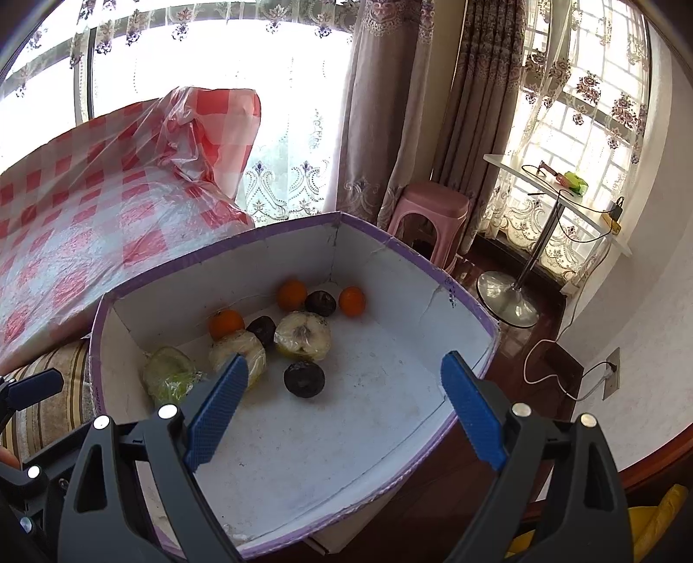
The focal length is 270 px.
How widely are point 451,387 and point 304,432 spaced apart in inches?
7.43

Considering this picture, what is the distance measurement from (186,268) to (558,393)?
138.9 cm

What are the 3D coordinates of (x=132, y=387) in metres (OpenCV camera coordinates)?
(-0.205, 0.099, 0.181)

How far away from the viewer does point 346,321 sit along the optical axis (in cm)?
34.5

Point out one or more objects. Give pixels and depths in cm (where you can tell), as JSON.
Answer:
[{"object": "wall socket", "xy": [613, 377]}, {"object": "pink stool", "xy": [429, 216], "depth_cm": 101.6}, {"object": "small white pedestal table", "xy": [559, 208], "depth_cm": 89.7}, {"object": "purple-rimmed cardboard box", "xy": [390, 243], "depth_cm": 29.8}, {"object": "red-and-white checked plastic cloth", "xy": [87, 224]}]

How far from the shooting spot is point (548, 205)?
1180 millimetres

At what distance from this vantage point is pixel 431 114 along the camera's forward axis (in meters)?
1.019

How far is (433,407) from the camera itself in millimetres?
263

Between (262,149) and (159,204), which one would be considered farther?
(262,149)

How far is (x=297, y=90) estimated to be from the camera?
78.6cm

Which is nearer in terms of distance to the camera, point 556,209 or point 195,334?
point 195,334

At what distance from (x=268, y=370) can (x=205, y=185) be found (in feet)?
0.920

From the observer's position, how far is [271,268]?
319 mm

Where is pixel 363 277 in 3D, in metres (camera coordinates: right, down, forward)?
(0.024, -0.010, 0.348)

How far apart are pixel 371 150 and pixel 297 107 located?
339mm

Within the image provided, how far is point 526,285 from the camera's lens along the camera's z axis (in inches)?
54.69

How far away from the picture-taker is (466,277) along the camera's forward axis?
4.640ft

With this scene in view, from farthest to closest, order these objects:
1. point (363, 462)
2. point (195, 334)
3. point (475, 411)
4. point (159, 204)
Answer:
point (159, 204)
point (195, 334)
point (363, 462)
point (475, 411)
